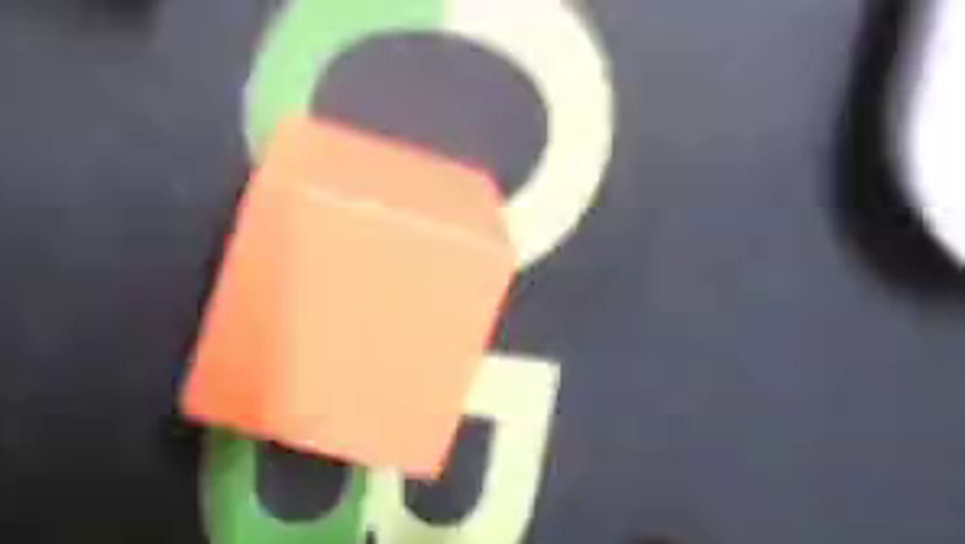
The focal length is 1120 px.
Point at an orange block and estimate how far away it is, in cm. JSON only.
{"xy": [364, 280], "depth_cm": 10.2}
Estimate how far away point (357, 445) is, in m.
0.106
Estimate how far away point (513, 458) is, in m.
0.134
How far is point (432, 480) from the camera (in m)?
0.134
